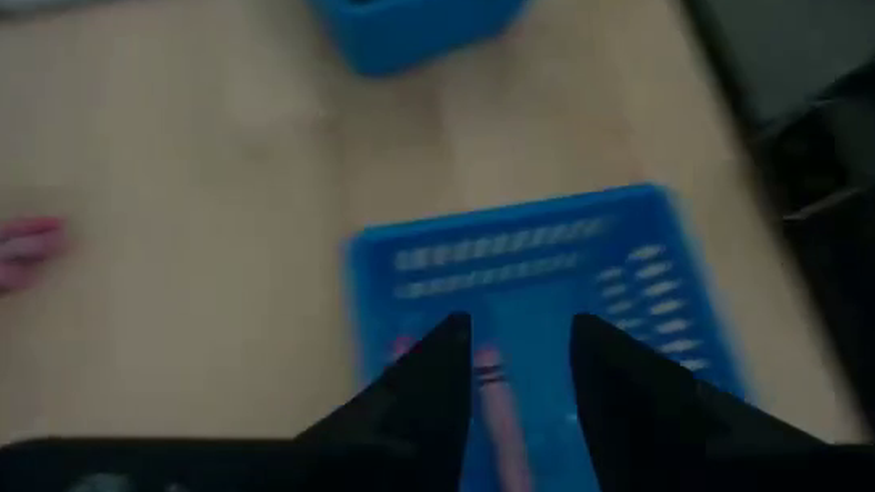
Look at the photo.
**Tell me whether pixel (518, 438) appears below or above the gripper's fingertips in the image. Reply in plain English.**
In the image, pixel (518, 438) is below the gripper's fingertips.

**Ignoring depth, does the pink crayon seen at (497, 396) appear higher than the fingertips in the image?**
No.

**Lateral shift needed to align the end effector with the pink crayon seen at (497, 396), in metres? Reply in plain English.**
To be in line with the pink crayon seen at (497, 396), the fingertips should slide 0.003m left.

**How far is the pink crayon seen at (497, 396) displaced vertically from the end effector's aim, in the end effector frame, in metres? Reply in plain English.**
To bring the jaws onto the pink crayon seen at (497, 396) vertically in the wrist view, the gripper should travel 0.063m down.

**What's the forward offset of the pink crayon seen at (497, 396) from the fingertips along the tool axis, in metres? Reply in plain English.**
The fingertips would draw level with the pink crayon seen at (497, 396) after a forward move of 0.069m.

